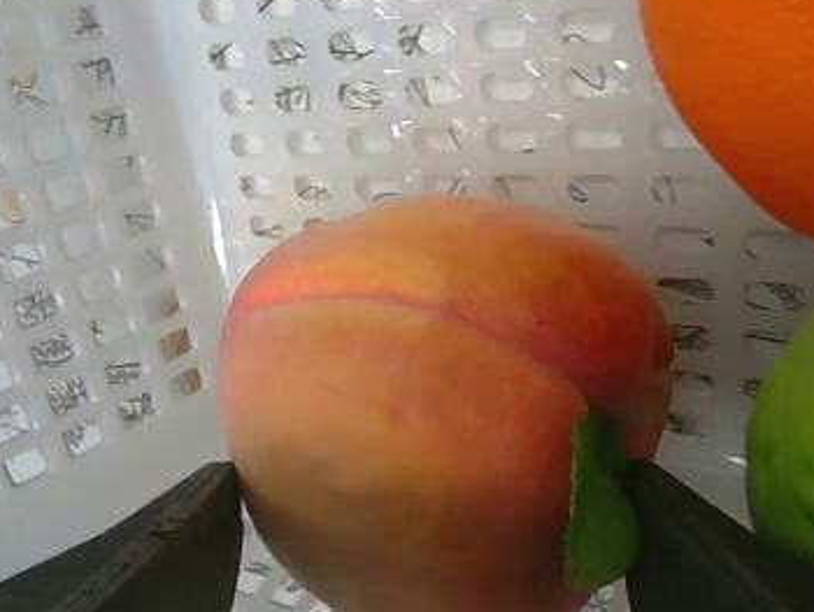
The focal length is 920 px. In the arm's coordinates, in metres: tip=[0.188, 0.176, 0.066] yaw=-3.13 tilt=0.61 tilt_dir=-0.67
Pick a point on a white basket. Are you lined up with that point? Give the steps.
White basket: at (38, 57)
Going straight down, the gripper lands at: (431, 486)
Error right in the picture ≈ -0.100 m
Error up in the picture ≈ 0.056 m
Picture right, in the arm's axes = (cos(yaw), sin(yaw)) = (cos(-3.13), sin(-3.13)) = (-1.000, -0.012)
Picture up, in the arm's axes = (-sin(yaw), cos(yaw)) = (0.012, -1.000)
Move = error right × picture right + error up × picture up = -0.100 × (-1.000, -0.012) + 0.056 × (0.012, -1.000) = (0.101, -0.055) m
Goal = tip + move = (0.188, 0.176) + (0.101, -0.055) = (0.289, 0.121) m
Distance to move = √(0.101² + (-0.055)²) = 0.115 m
Lined up (within 0.02 m)? 0.115 ≥ 0.02, so no
